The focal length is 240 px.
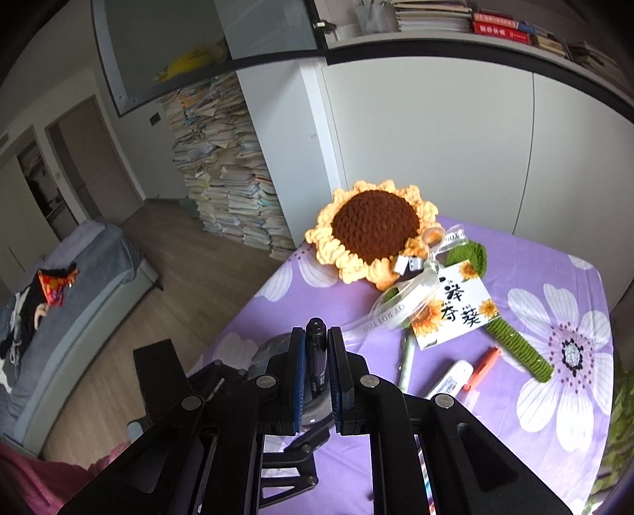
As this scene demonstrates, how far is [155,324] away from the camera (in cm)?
109.9

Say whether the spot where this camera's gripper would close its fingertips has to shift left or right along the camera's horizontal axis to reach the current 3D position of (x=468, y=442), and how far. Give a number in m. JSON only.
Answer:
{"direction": "right", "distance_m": 0.044}

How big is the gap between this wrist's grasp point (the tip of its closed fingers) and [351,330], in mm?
176

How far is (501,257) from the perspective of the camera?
1.016 feet

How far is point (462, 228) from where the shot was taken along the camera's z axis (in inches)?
11.48

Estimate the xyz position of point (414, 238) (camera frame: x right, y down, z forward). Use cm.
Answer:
(14.1, -4.6, 32.4)

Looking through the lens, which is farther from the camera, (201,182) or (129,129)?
(129,129)

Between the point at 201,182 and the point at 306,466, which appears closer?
the point at 306,466

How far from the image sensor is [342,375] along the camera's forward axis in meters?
0.082

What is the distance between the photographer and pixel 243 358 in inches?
11.66

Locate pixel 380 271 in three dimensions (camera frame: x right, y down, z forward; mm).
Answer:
(86, 1, 315)

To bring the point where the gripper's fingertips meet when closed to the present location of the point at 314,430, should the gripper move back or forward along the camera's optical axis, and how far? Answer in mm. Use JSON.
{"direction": "forward", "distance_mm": 38}

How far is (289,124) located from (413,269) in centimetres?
54.7

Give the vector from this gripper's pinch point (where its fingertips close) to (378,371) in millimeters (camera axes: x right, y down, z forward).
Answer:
(70, 76, 121)

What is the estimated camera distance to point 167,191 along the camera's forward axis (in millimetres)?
2362

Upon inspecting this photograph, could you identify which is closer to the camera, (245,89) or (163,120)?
(245,89)

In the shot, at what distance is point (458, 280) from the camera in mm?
267

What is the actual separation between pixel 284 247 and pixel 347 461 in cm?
104.4

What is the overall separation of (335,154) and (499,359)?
64.9 centimetres

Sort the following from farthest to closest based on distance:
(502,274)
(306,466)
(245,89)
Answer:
(245,89)
(502,274)
(306,466)

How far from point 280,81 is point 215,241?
120.8 centimetres

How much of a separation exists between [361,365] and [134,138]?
3.284 metres

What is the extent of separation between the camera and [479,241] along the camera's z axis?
0.343m

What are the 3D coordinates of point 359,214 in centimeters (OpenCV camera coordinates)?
(6.2, -7.8, 33.0)

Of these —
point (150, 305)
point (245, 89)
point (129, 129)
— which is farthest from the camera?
point (129, 129)

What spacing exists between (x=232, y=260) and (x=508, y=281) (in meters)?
1.303

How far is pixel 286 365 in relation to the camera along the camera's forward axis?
94mm
